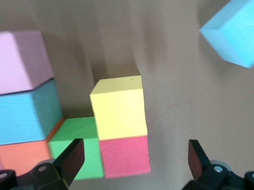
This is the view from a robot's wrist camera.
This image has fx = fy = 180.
Input: Is the gripper pointing at the red cube located at (124,156) tightly enough, meaning within 2 centimetres? Write 1 for yes and 0 for no.
Output: 0
Input: My fingers vs the pink cube located at (20,60): how far apart, left to right? Answer in centimeters. Count left as positive.
Output: 12.3
Input: How far off is the blue cube located at (27,113) from the fingertips in each gripper direction? Answer in centimeters. Count left and down and forward as positive.
Output: [12.5, -2.4, 3.6]
Input: What's the remaining forward stroke to the pink cube located at (20,60)? Answer in centimeters.
Output: 2.7
Input: How big a vertical shift, in the gripper's own frame, aims the gripper at the pink cube located at (20,60)? Answer in centimeters. Count down as positive.
Output: -8.3
